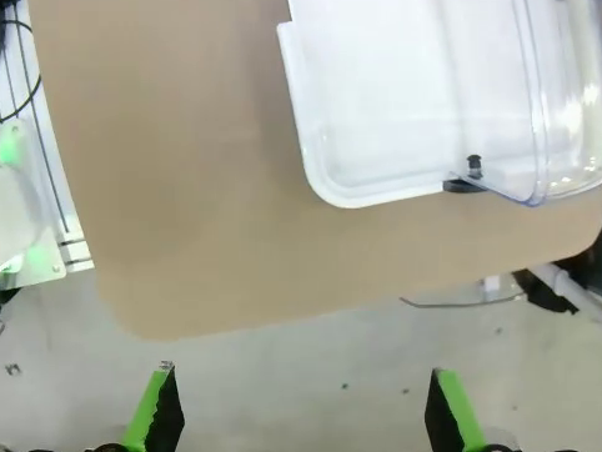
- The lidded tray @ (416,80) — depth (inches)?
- I'd say 16.4 in.
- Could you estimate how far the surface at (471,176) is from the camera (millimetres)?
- Somewhere near 393 mm.
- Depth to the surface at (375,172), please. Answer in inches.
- I'd say 17.3 in.
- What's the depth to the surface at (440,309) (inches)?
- 60.9 in or so.
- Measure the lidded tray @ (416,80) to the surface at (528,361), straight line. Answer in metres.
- Roughly 1.639 m.
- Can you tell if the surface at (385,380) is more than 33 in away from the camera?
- yes
